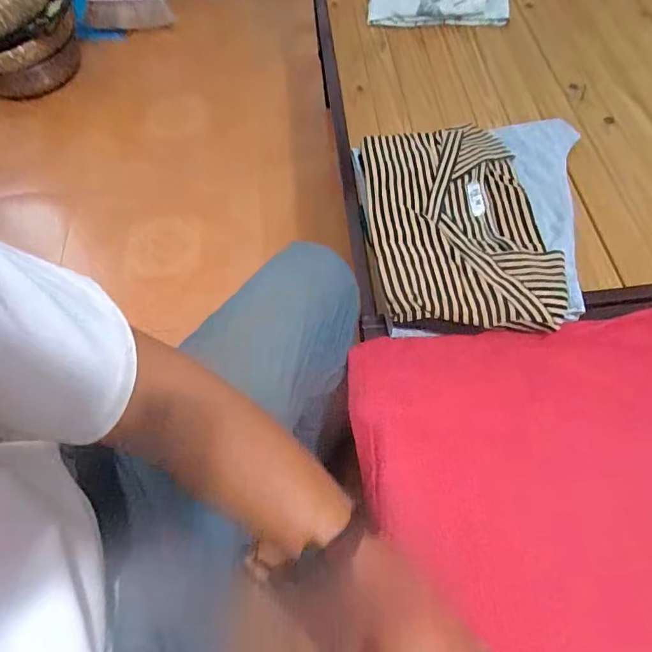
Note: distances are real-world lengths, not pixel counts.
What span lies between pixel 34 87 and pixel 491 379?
1.880 meters

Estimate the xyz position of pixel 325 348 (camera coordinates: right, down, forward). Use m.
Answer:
(0.000, 0.026, 0.523)

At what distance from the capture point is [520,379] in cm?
49.7

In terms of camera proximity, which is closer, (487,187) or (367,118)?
(487,187)

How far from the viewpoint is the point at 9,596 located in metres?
0.245

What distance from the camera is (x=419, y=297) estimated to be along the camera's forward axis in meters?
0.519

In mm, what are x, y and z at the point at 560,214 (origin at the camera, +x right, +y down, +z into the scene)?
(297, -142, 589)

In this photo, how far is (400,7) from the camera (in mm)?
906

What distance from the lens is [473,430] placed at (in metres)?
0.486

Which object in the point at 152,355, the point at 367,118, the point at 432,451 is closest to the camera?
the point at 152,355

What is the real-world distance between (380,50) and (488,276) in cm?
65.0

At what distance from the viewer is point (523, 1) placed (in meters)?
0.838

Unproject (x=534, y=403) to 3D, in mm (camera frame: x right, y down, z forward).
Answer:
(219, 81, 486)

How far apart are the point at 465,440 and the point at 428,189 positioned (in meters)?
0.323

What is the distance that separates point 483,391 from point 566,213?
0.270 meters

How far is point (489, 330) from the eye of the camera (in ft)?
1.724

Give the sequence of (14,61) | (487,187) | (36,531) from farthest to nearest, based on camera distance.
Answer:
(14,61) > (487,187) > (36,531)

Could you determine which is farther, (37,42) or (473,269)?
(37,42)

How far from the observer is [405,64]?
3.169 ft

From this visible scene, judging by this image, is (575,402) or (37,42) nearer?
(575,402)

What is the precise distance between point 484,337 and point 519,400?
78mm

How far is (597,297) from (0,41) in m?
1.877

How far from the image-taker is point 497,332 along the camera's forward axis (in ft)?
1.720
